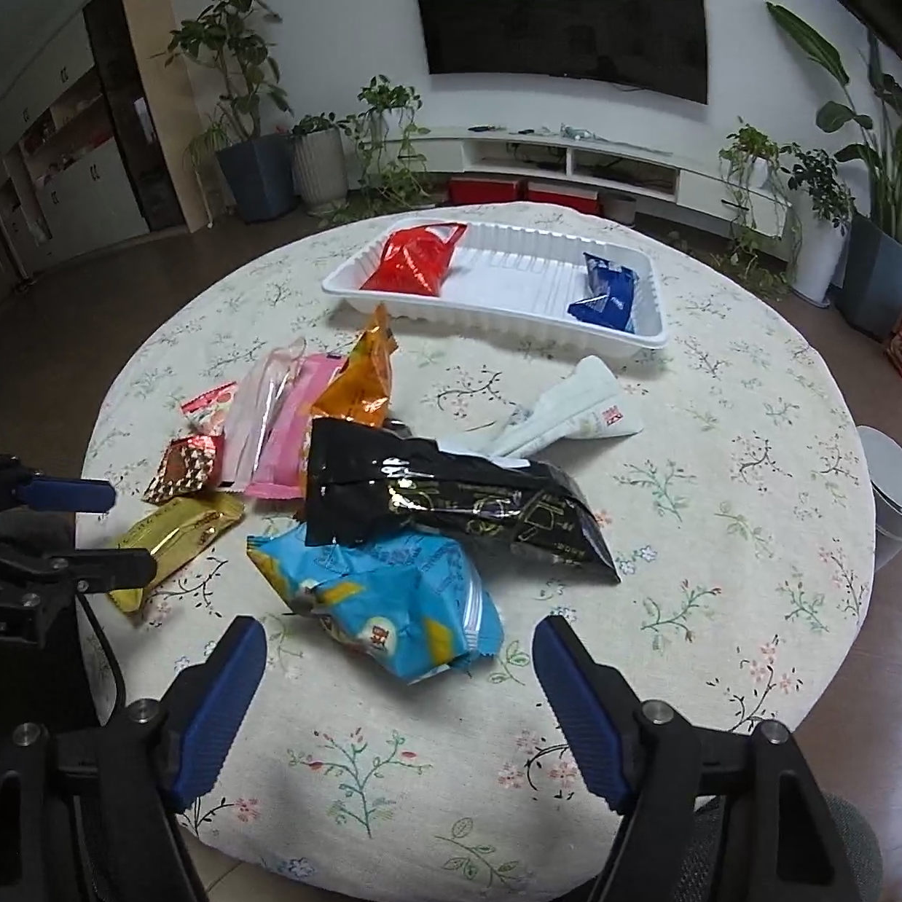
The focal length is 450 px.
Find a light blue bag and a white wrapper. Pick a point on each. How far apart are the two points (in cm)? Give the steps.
Light blue bag: at (387, 591), depth ≈ 14.1 cm
White wrapper: at (570, 415), depth ≈ 22.1 cm
Gap in the image plane ≈ 12.1 cm
Depth gap = 22.1 - 14.1 = 8.0 cm
Distance = √(gap in the image plane² + depth gap²) = √(12.1² + 8.0²) = 14.5 cm
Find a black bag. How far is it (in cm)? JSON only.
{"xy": [454, 496], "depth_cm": 16.9}
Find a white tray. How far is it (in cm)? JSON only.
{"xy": [511, 320], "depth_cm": 28.6}
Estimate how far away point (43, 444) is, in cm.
128.8
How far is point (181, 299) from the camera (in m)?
1.678
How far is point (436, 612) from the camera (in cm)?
13.1
